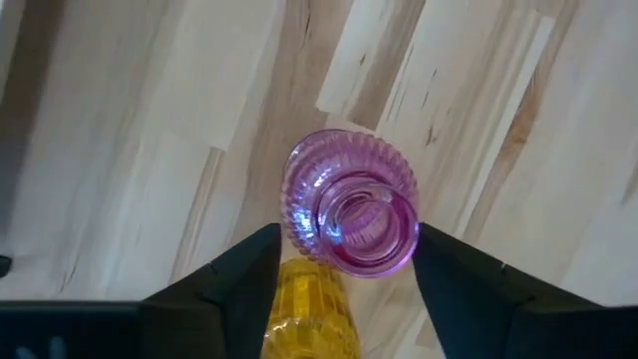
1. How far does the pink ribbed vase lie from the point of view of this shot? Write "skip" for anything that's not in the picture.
11.0 cm
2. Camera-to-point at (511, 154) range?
22.7 cm
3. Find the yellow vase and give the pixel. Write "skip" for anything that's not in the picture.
(310, 314)
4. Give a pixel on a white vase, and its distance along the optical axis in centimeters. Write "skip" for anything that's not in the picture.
skip
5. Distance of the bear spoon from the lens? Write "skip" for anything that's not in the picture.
skip
